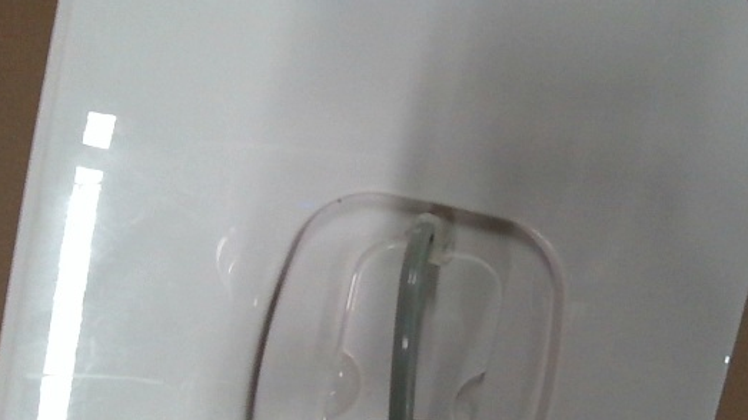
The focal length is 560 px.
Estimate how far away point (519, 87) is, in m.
0.18
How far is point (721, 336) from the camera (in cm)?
20.4
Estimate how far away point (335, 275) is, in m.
0.18
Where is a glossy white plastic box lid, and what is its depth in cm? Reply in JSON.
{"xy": [265, 60], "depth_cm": 16.7}
